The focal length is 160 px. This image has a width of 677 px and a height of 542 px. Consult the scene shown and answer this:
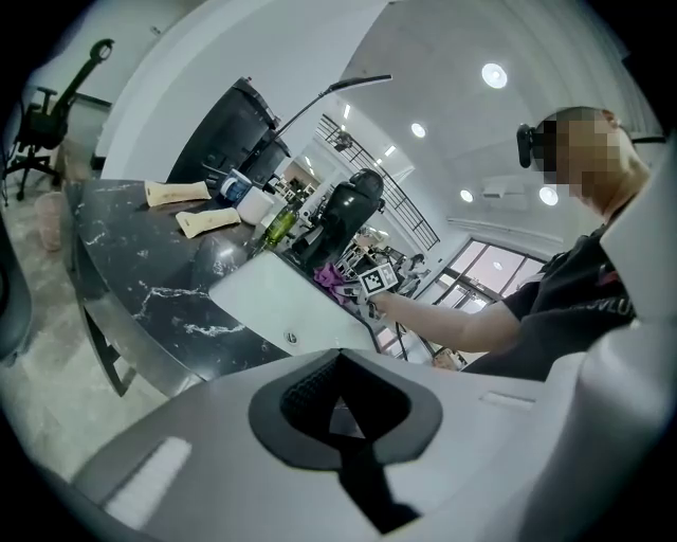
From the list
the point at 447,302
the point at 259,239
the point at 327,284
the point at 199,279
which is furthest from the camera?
the point at 447,302

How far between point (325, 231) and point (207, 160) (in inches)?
36.28

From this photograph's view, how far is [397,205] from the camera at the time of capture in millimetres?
5571

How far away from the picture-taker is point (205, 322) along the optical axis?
144 millimetres

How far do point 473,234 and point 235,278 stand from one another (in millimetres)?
7154

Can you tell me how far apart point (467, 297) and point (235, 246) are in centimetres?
565.5

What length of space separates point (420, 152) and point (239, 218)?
6345 mm

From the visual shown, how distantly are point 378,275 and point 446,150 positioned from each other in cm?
575.3

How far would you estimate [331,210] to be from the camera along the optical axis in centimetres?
112.3

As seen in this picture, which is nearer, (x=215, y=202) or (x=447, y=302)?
(x=215, y=202)

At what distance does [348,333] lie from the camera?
42.8 centimetres

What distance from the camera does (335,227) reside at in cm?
106.9

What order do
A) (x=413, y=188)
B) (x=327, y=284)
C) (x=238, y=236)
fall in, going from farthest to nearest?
(x=413, y=188) > (x=327, y=284) > (x=238, y=236)

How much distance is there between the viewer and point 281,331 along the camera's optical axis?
0.246 meters

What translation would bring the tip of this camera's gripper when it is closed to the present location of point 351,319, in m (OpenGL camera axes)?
(0.041, -0.110, -0.418)

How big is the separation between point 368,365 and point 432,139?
6073mm

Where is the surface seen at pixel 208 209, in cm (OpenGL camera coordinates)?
(-31.0, 15.0, -31.3)

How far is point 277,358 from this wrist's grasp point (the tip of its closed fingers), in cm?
13.0

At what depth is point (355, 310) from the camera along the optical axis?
0.587m

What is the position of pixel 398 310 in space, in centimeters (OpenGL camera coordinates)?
(16.7, -10.9, -41.7)

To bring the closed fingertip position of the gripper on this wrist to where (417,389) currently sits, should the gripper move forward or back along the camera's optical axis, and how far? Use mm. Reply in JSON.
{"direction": "back", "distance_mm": 55}

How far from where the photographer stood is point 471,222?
459.7 centimetres

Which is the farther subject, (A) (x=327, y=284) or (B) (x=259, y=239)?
(A) (x=327, y=284)

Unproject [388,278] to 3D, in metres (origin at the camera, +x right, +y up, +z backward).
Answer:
(0.138, -0.021, -0.417)

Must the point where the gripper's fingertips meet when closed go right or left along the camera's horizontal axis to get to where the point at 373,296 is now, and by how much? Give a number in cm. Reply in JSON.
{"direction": "right", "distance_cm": 9.5}

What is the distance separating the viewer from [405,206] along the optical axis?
5576mm
